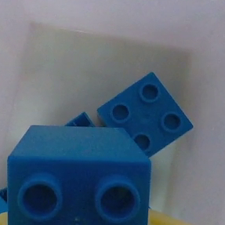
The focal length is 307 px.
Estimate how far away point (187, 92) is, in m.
0.172
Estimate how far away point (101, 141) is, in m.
0.087
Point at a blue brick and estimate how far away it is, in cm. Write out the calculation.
Location: (79, 208)
Opposite edges: (7, 207), (148, 210)
Size in the image = √((148 - 7)² + (210 - 207)²) = 141 px
Actual size ≈ 3.2 cm
Distance from the camera = focal length × actual size / size in the image = 307 × 3.2 / 141 = 7.0 cm
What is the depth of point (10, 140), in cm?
18.4
